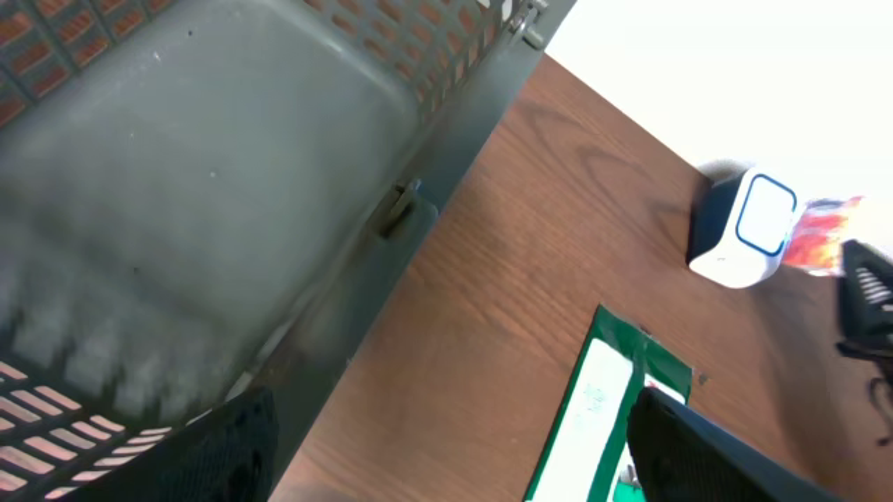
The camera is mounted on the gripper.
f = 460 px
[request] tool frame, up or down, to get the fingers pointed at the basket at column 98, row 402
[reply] down
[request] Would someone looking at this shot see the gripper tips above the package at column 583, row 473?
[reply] yes
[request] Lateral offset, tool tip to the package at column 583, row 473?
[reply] 12.6cm to the right
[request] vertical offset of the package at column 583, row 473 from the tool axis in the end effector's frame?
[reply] 30.1cm down
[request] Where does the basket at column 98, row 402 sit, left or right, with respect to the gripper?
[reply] left
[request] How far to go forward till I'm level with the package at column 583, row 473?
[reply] 21.8cm
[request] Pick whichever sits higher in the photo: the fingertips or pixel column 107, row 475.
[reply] the fingertips
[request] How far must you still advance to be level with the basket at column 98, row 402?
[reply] 15.0cm
